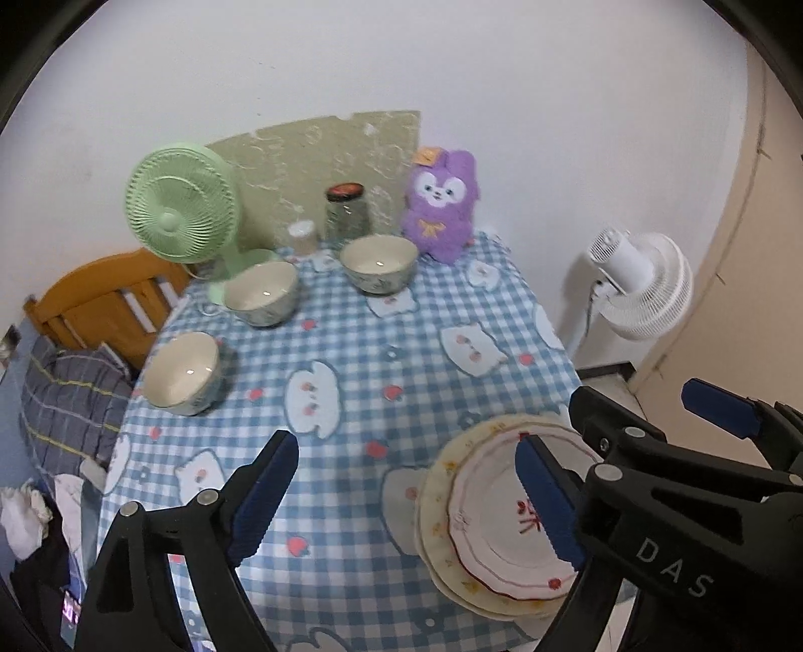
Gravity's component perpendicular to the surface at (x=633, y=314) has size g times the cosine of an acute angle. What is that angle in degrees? 62°
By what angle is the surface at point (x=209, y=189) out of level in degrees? 88°
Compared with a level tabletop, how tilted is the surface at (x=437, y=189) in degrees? 53°
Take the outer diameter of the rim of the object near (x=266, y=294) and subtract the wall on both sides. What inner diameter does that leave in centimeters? 11cm
